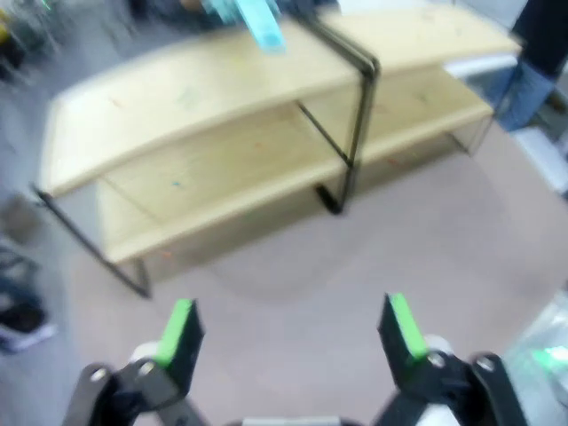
1. what depth is the surface at (294, 329) at
Answer in centimeters. Digits only.
53.4
2. Checking: how far is the surface at (58, 138) from my camera right now? Answer in centimeters. Digits only.
32.3
3. quick q: the surface at (248, 310) farther from cam than the surface at (232, 396)?
Yes
4. Depth of the surface at (461, 403) from the viewer? Answer in centimeters. Digits only.
8.1
5. The surface at (108, 21) and the surface at (154, 327): which one is nearer to the camera?
surface at (154, 327)
